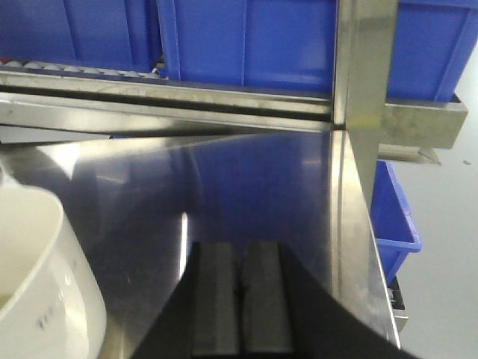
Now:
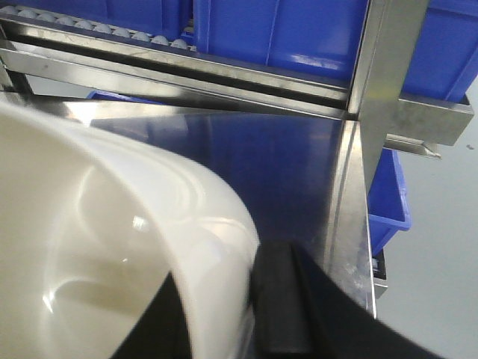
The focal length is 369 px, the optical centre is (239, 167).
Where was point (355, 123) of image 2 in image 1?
[343, 132]
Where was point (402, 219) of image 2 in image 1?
[411, 240]
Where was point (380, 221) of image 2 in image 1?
[388, 244]
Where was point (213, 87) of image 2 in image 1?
[190, 113]
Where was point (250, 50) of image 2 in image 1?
[224, 72]
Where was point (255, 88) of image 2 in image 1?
[234, 110]
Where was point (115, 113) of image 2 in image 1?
[86, 152]
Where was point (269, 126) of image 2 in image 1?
[252, 147]
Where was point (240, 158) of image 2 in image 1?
[223, 182]
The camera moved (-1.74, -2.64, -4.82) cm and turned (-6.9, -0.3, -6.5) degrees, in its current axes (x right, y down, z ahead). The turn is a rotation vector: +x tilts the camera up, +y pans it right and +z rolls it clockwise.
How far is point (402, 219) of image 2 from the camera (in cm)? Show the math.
Same point in image 1: (411, 240)
Lens distortion: small
With the camera's turn undone = (411, 240) rotated by (6.9, 0.3, 6.5) degrees = (403, 214)
Disparity in y = 214 - 219 = -5 px, too small to triangulate
Depth by eye: about 101.7 cm
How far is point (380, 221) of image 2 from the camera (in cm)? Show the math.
Same point in image 1: (388, 244)
Lens distortion: small
With the camera's turn undone = (388, 244) rotated by (6.9, 0.3, 6.5) degrees = (380, 215)
Disparity in y = 215 - 221 = -6 px, too small to triangulate
Depth by eye: about 100.8 cm
